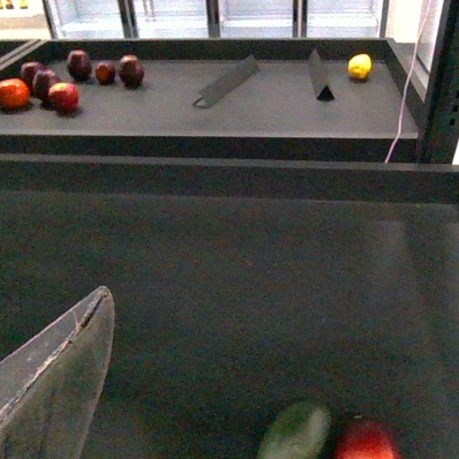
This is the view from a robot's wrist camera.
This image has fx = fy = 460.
Does the blurred red fruit lie left or right of the jaws? Answer in a sentence.
Answer:
Relative to the gripper, the blurred red fruit is on the right.
fingertips to the avocado under 90 cm?
Answer:
yes
How far does the TCP still need to travel forward to reach the level of the blurred red fruit, in centimeters? Round it. Answer in a sentence.
Answer:
The axial distance from the jaws to the blurred red fruit is 17 cm.
